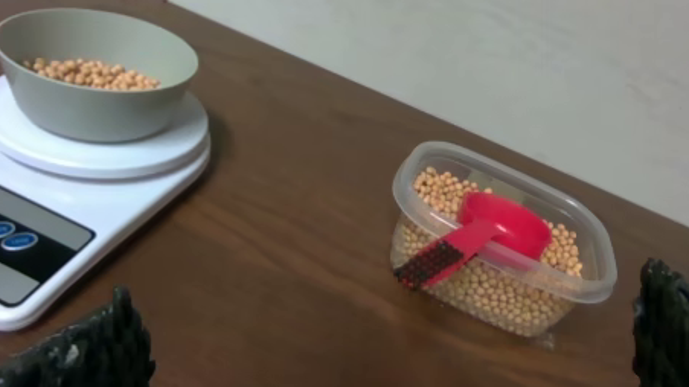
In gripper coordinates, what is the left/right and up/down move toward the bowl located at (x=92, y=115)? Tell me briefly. It's 168 mm left and 29 mm down.
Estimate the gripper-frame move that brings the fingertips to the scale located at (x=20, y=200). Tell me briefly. Move 202 mm left, 69 mm down and 168 mm forward.
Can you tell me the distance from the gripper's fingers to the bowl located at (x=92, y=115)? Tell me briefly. Something like 262 mm.
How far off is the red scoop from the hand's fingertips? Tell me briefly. I estimate 246 mm.
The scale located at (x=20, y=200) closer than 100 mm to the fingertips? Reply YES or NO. NO
